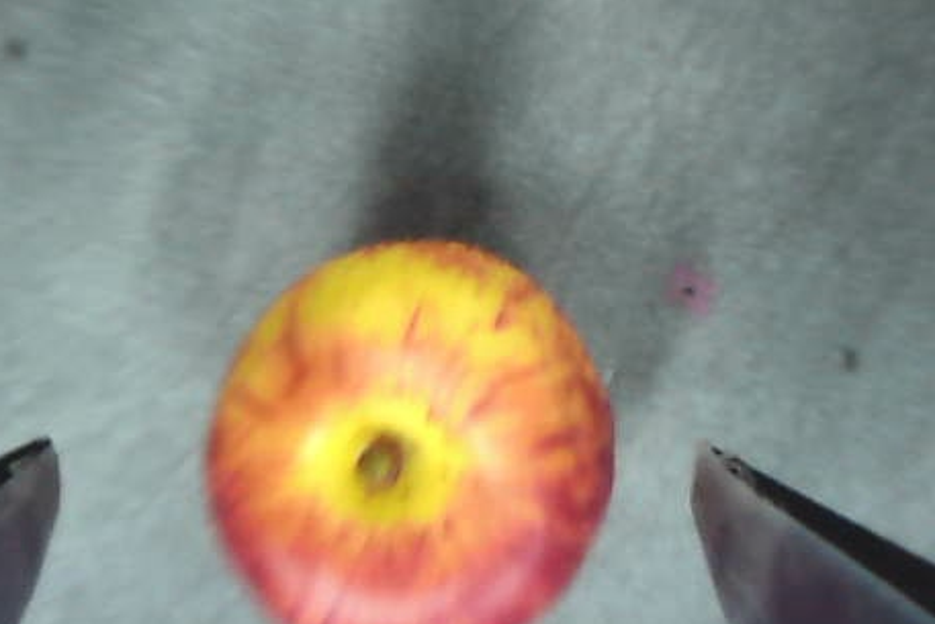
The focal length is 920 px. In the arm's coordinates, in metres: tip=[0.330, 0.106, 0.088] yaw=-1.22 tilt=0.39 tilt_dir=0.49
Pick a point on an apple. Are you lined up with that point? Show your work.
Apple: pixel (412, 455)
Spot straight below the gripper: (400, 451)
Gap right in the picture: about 0.002 m
Gap up in the picture: about -0.001 m
Picture right, in the arm's axes = (cos(yaw), sin(yaw)) = (cos(-1.22), sin(-1.22)) = (0.344, -0.939)
Picture up, in the arm's axes = (-sin(yaw), cos(yaw)) = (0.939, 0.344)
Move = gap right * picture right + gap up * picture up = 0.002 * (0.344, -0.939) + (-0.001) * (0.939, 0.344) = (0.000, -0.002) m
Goal = tip + move = (0.330, 0.106) + (0.000, -0.002) = (0.330, 0.104) m
Length of the move = sqrt(0.000^2 + (-0.002)^2) = 0.002 m
Lined up (within 0.02 m)? 0.002 < 0.02, so yes
